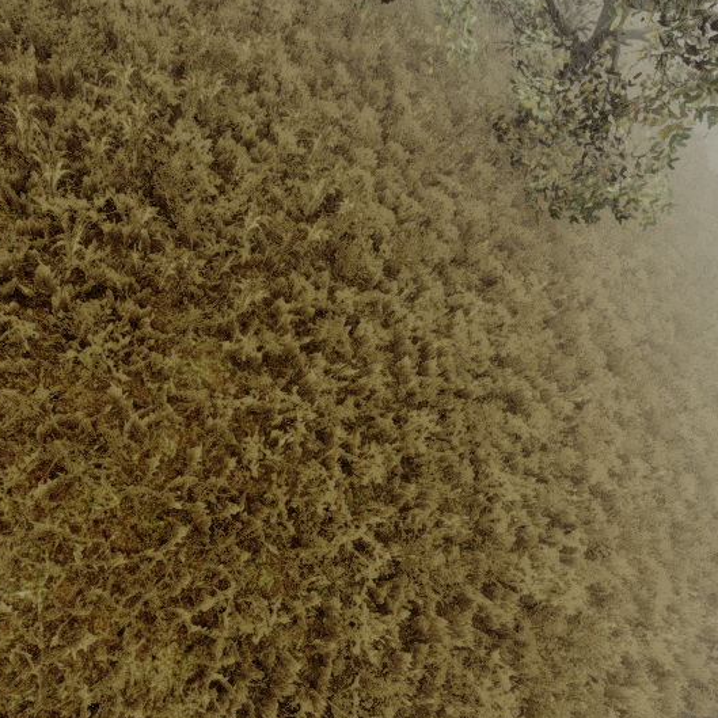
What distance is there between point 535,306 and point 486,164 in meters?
3.17

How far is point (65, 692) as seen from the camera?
3530 mm

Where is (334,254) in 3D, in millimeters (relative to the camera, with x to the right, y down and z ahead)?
(-359, -1525, 6233)

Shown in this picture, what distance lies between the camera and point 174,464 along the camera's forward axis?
4515 millimetres

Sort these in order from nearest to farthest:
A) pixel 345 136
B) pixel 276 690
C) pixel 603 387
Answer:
pixel 276 690 < pixel 345 136 < pixel 603 387

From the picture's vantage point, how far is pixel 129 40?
18.1ft

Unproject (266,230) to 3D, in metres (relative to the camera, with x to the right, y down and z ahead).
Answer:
(-1.30, -1.82, 6.00)

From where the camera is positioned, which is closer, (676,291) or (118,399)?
(118,399)

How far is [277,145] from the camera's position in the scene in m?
6.64

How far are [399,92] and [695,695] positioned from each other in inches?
465

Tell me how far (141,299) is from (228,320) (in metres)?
0.97

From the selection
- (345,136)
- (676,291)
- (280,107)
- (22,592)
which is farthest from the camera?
(676,291)

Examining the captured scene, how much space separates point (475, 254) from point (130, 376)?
600cm

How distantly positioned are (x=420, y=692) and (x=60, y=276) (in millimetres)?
5919

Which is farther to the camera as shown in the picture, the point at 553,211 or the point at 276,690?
the point at 553,211

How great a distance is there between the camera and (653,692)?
6.58m

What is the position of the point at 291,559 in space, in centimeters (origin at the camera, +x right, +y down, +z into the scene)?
(-74, 215, 475)

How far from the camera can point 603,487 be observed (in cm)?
794

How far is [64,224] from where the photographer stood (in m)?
4.14

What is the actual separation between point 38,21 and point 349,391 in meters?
5.85

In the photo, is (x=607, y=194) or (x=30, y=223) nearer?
(x=30, y=223)

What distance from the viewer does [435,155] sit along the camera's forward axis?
8776 millimetres

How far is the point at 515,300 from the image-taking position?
333 inches
